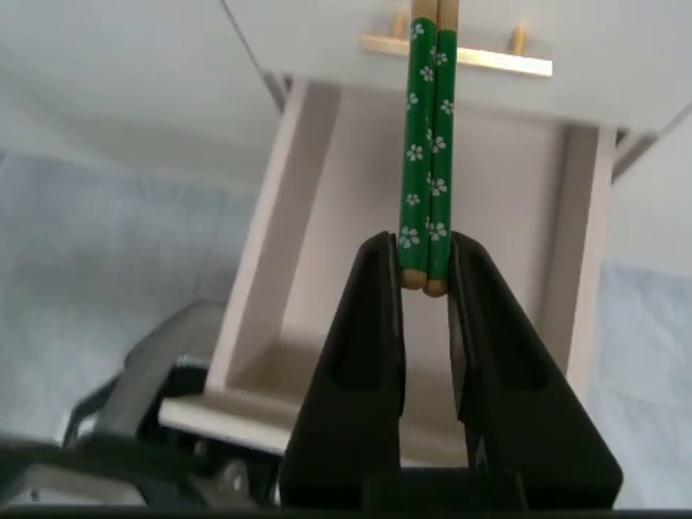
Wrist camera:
**Question:** What margin of depth does the point at (38, 404) have over the point at (684, 463)?
**Answer:** Looks like 23.7 cm.

**Question:** What depth does the camera see the point at (424, 227) at?
**Answer:** Roughly 12.0 cm.

**Question:** Compute the depth of the point at (669, 214) in camera coordinates.
**Answer:** About 58.3 cm from the camera.

**Question:** how far away is the point at (157, 278) from the camera in this shot
**Answer:** 107.0 cm, roughly.

